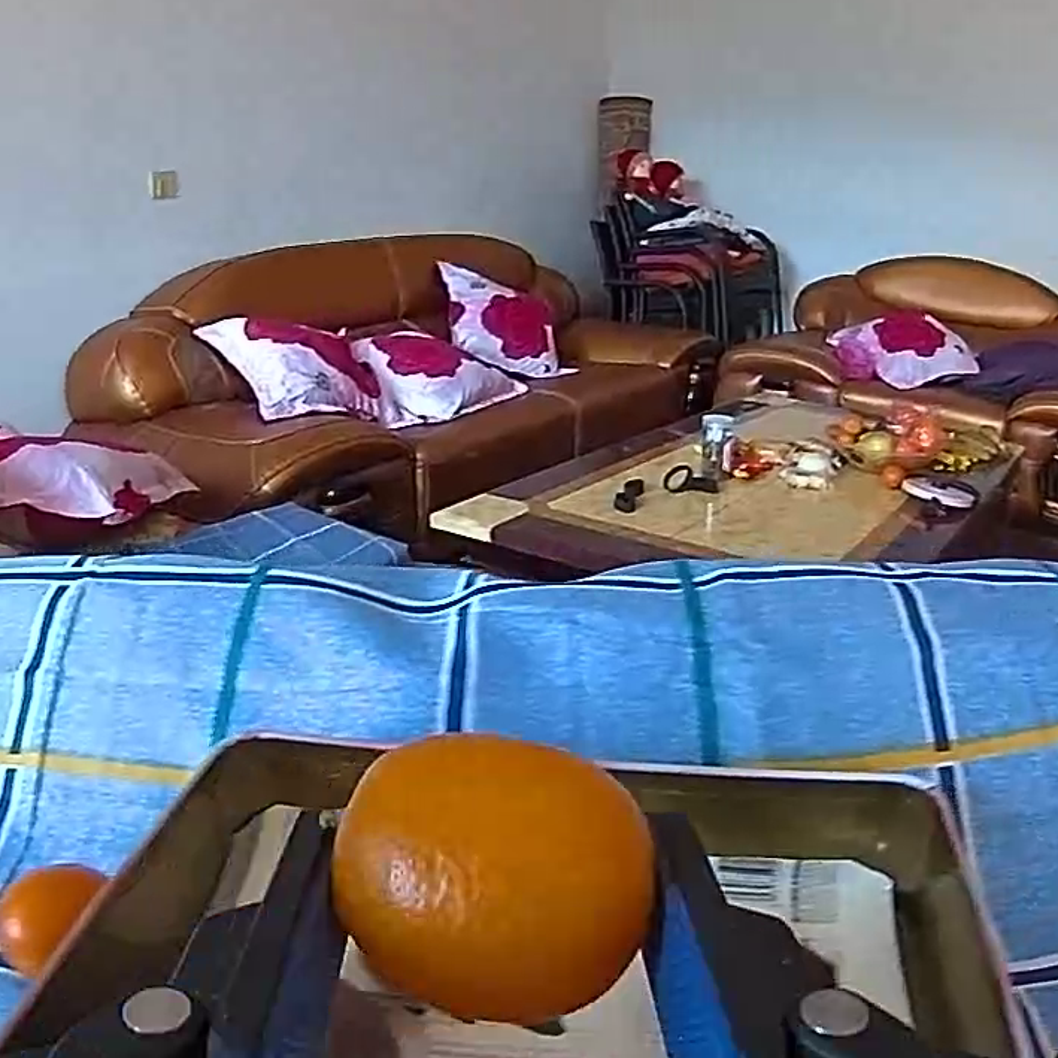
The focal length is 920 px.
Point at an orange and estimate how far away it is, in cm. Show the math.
Pixel: (494, 866)
Endpoints: (335, 845), (649, 913)
Apparent size = sqrt((649 - 335)^2 + (913 - 845)^2) = 321 px
Physical size ≈ 3.7 cm
Depth = focal length * physical size / apparent size = 920 * 3.7 / 321 = 10.6 cm
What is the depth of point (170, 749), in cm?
29.2
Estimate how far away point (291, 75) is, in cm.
267.9
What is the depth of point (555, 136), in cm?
380.1
